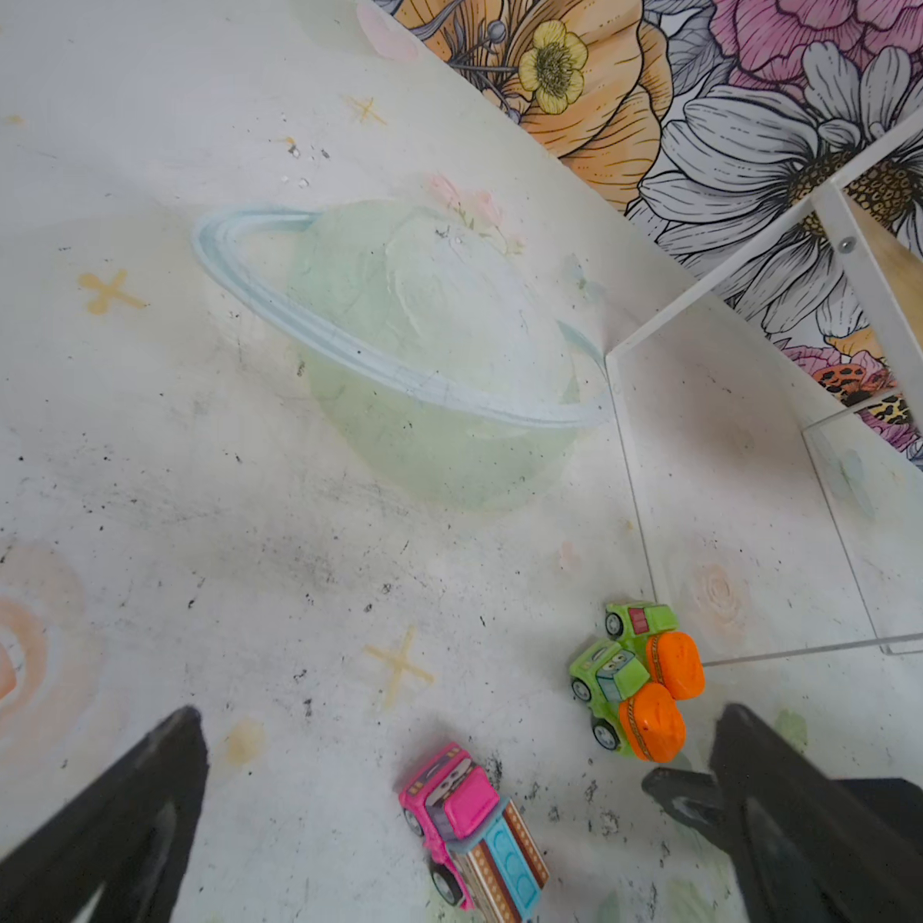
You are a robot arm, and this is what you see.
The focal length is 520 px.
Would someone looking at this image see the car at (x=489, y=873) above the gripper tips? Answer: No.
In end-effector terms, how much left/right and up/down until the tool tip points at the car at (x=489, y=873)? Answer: About 10 mm right and 107 mm down.
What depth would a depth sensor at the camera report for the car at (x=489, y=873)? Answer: Depth: 171 mm.
